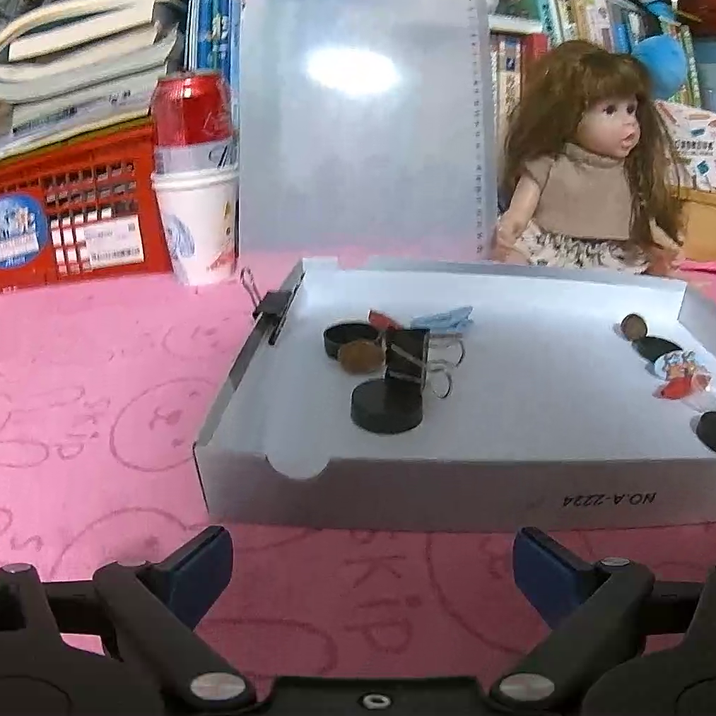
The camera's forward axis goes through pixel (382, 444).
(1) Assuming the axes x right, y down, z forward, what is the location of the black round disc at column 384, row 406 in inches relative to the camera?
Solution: 0.2, 0.0, 9.4
